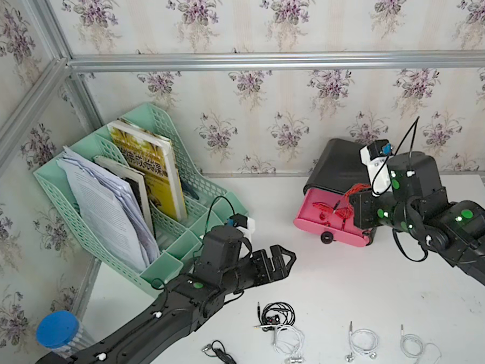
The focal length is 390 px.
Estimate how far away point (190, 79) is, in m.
1.028
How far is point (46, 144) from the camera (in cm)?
91.8
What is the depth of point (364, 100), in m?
1.086
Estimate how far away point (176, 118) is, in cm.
110.9
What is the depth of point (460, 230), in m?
0.512
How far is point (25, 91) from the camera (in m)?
0.842
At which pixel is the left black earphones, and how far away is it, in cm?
(216, 348), 87.8 cm
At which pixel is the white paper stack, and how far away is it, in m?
(105, 200), 0.848 m
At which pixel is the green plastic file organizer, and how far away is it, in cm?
(207, 214), 102.7 cm
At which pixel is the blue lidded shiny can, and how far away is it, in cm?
(55, 327), 71.6 cm
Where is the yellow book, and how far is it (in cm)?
(152, 154), 93.3 cm
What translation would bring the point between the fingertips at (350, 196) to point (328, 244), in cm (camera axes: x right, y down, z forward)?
-2.9, 10.4, 15.1
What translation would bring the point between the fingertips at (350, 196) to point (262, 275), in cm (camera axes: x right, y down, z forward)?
-16.8, 15.0, -1.9
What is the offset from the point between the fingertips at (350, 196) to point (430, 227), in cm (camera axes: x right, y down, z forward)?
7.8, 5.2, -22.9
